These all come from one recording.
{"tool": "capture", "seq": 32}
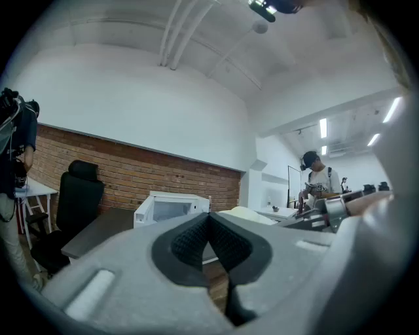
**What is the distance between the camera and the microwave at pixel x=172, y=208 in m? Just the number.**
0.89

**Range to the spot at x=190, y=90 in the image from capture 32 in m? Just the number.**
1.31

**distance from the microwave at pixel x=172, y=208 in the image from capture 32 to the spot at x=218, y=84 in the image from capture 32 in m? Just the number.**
2.30

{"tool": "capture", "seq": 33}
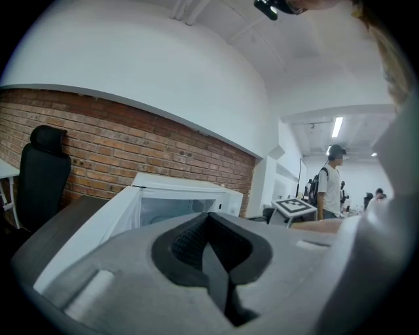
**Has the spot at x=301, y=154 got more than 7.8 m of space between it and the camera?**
No.

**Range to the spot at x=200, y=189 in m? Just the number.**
0.36

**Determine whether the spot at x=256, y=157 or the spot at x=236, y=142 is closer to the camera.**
spot at x=236, y=142

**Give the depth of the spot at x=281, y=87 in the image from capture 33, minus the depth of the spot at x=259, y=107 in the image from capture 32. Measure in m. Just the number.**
-0.50

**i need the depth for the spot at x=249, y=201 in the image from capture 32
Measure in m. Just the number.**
1.57

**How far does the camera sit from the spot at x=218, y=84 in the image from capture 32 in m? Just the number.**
1.69

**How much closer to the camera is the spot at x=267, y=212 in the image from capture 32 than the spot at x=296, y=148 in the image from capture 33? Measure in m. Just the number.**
1.82

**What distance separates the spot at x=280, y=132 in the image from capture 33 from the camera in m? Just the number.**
1.26

